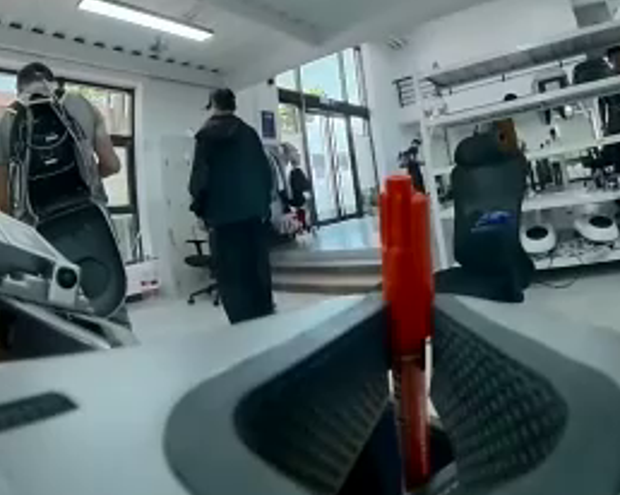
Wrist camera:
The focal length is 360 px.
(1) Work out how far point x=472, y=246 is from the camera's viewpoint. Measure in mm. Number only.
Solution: 1403
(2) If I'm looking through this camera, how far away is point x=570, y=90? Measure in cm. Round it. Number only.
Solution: 192
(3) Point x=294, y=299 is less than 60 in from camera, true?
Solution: no
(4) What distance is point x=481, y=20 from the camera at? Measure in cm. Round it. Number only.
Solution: 495
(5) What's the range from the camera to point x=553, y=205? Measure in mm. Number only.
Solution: 2196
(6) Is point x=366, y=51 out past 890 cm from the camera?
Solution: no
